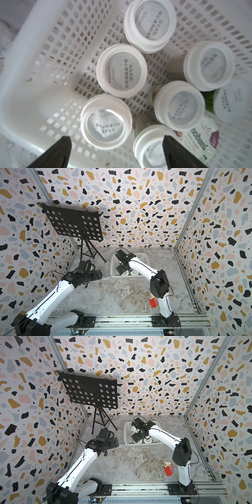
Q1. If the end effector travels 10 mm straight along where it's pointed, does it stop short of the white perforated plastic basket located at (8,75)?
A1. Yes.

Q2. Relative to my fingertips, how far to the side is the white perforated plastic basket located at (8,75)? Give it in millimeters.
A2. 107 to the left

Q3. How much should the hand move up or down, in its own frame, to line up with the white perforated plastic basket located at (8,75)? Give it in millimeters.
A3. 51 up

